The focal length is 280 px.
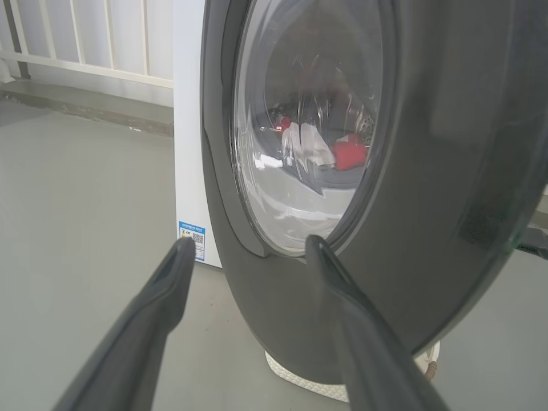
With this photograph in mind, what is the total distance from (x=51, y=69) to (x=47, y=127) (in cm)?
36.1

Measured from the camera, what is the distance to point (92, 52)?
1276 mm

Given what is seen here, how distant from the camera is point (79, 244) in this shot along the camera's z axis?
709 millimetres

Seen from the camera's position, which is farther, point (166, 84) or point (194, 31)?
point (166, 84)

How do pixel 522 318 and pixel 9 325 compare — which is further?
pixel 522 318

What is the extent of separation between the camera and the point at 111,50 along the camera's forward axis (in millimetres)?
1245

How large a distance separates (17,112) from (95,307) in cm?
146.2

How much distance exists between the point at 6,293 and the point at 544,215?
78.03 inches

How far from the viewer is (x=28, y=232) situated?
708mm

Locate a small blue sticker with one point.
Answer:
(192, 234)

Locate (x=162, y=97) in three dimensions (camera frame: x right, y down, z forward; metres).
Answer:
(-0.570, -0.552, 1.398)

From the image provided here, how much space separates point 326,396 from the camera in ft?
1.652

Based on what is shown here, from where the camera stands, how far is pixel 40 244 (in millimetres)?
682

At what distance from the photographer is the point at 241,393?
48.8cm

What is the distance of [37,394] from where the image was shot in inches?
16.02

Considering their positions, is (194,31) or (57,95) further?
(57,95)

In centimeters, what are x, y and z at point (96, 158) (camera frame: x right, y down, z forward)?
(-73.7, -19.6, 109.6)

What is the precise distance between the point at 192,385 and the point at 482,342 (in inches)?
27.77
